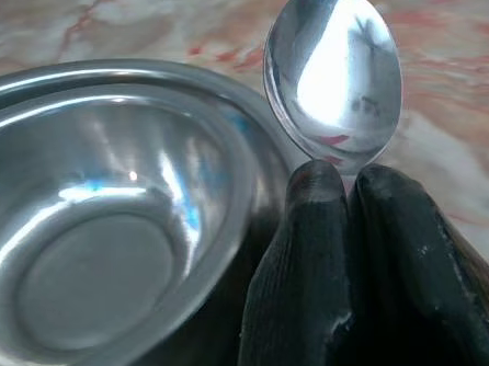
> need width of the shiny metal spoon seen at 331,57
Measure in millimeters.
50mm
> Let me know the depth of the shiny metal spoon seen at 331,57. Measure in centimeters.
12.6cm
